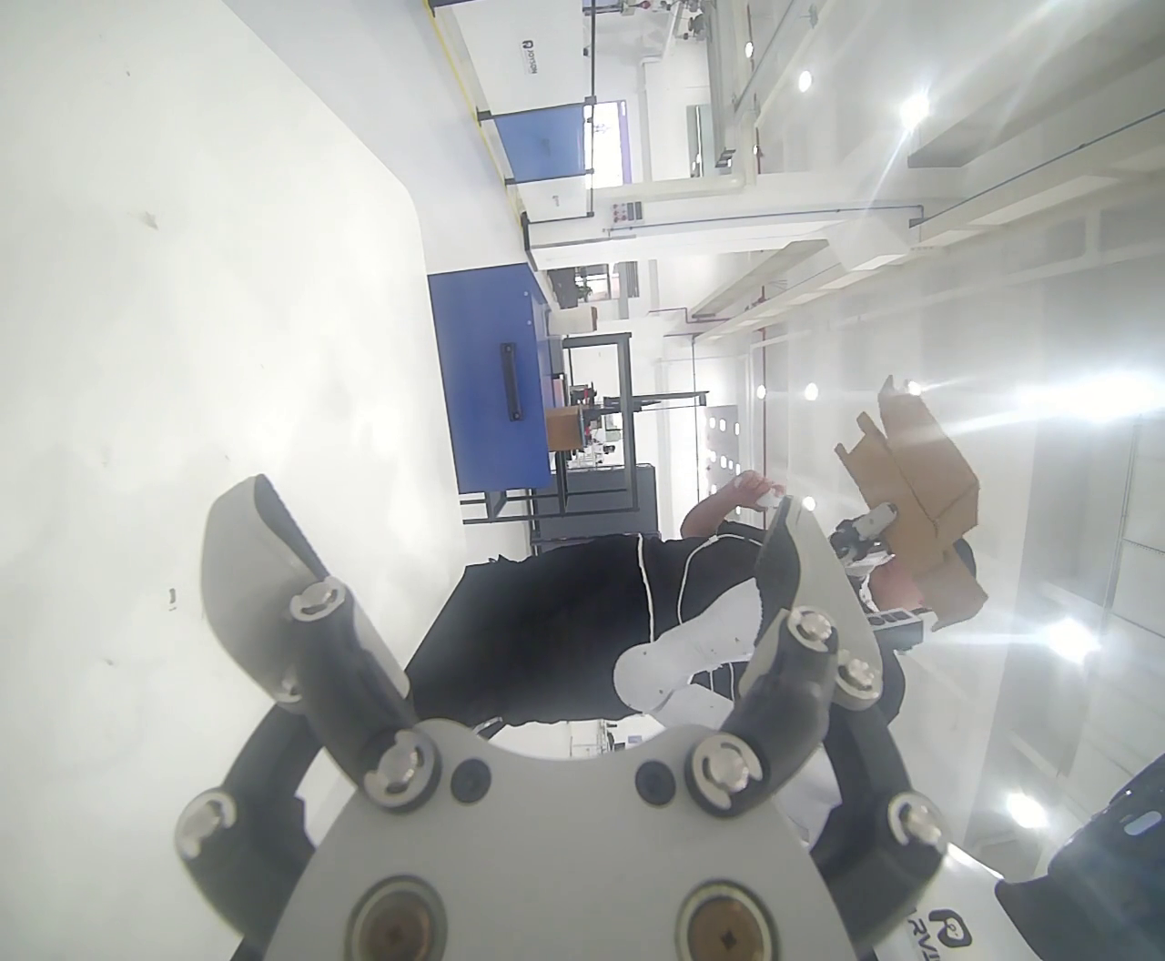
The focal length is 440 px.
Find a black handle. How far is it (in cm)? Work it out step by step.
Location: (507, 348)
Endpoints: (507, 343), (515, 421)
Apparent size = √((515 − 507)² + (421 − 343)²) = 78 px
Physical size ≈ 13.7 cm
Depth = focal length × physical size ÷ apparent size = 440 × 13.7 ÷ 78 = 77.3 cm
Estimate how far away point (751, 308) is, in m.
6.907
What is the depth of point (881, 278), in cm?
516.1
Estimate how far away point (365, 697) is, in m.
0.066
